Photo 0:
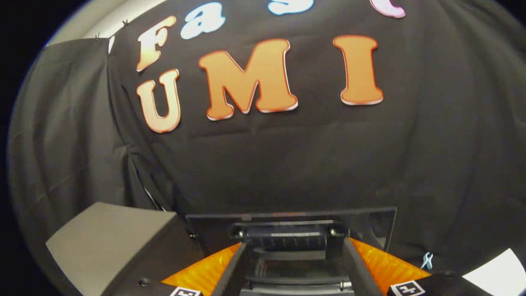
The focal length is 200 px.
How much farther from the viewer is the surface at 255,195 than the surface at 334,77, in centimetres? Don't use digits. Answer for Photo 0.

Twenty-four centimetres.

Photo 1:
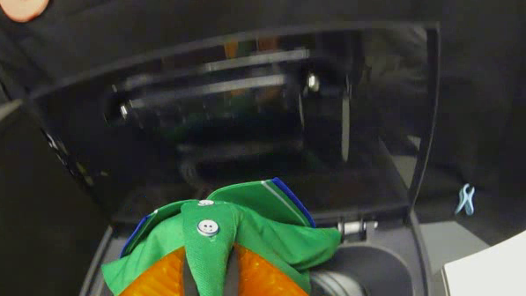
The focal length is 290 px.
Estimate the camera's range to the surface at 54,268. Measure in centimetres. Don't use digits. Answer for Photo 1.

Twenty-five centimetres.

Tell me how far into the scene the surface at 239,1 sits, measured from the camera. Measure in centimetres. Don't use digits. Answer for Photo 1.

Fifty-nine centimetres.

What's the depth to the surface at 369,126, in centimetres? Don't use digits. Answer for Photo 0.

Sixty-seven centimetres.

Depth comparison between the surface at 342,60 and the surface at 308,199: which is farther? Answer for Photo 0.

The surface at 308,199.

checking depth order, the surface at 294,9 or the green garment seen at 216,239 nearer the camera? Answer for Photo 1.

The green garment seen at 216,239.

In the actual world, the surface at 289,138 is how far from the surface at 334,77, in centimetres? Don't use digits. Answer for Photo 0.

Thirty-two centimetres.

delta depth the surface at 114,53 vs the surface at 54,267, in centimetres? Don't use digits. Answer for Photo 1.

Forty-six centimetres.

